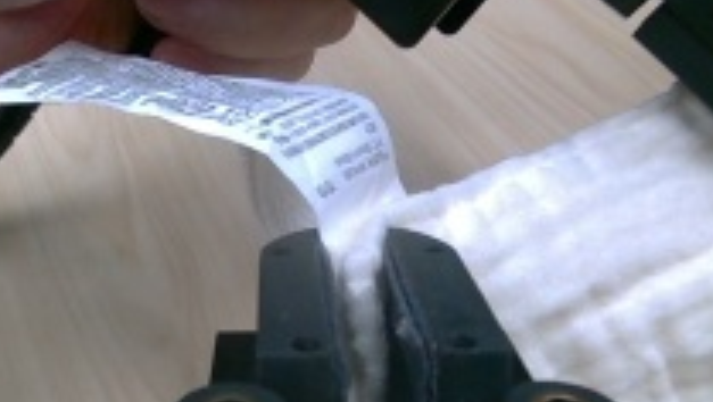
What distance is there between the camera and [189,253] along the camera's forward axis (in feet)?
0.814

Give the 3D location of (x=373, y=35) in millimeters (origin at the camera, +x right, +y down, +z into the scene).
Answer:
(6, -71, 325)

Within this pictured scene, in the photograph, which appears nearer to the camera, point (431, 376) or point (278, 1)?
point (431, 376)

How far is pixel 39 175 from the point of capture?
0.949ft

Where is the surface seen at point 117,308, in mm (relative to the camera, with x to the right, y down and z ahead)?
(-79, 35, 235)

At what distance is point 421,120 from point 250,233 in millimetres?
79

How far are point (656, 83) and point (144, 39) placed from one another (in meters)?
0.181

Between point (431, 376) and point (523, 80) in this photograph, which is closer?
point (431, 376)

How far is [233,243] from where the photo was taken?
9.80 inches

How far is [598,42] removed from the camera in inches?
11.65

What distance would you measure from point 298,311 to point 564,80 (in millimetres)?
224

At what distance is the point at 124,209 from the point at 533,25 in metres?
0.177

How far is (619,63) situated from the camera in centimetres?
28.6

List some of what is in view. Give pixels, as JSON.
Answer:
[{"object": "care label", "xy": [213, 103]}]

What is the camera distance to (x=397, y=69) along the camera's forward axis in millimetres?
307

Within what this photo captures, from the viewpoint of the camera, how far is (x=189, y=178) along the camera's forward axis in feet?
0.904

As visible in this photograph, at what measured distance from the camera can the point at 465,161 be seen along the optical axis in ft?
0.872
